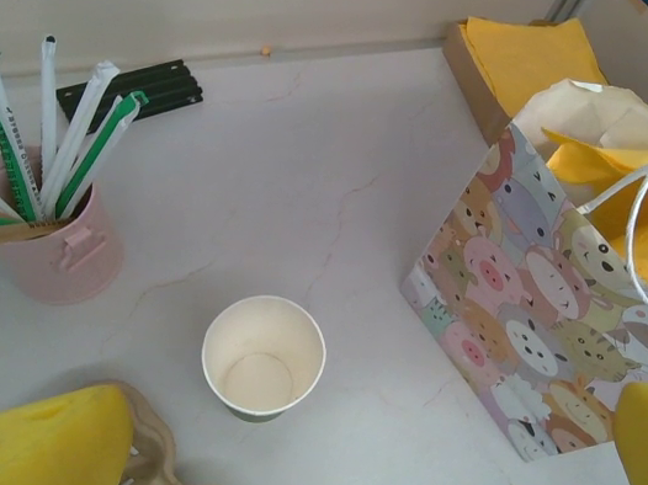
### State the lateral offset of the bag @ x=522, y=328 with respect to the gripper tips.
About 11.8 cm to the right, I think.

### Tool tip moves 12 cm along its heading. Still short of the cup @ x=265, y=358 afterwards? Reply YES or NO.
YES.

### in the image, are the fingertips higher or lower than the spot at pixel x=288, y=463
The fingertips are higher in the image.

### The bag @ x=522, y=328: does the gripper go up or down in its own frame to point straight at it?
In the end effector's frame, the vertical direction toward the bag @ x=522, y=328 is down.

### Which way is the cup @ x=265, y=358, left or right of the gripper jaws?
Confirmed: left.

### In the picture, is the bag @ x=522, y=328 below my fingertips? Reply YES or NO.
NO.

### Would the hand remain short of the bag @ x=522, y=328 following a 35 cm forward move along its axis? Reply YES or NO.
NO.

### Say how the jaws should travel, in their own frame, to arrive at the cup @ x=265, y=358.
It's 9.4 cm to the left, 23.2 cm down and 28.4 cm forward.

